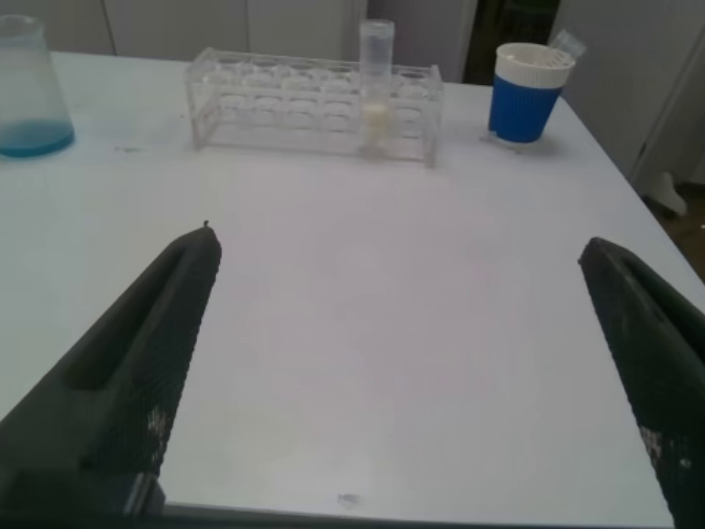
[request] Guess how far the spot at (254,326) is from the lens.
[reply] 30.2 centimetres
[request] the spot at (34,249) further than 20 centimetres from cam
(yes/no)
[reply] yes
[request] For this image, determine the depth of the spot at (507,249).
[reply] 37.8 centimetres
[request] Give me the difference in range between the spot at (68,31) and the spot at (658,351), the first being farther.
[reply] 122.6 centimetres
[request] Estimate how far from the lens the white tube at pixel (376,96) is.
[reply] 45.5 centimetres
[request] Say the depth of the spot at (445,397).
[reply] 26.9 centimetres
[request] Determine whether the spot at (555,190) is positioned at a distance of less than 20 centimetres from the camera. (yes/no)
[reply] no
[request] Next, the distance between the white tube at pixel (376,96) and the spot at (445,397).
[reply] 30.1 centimetres
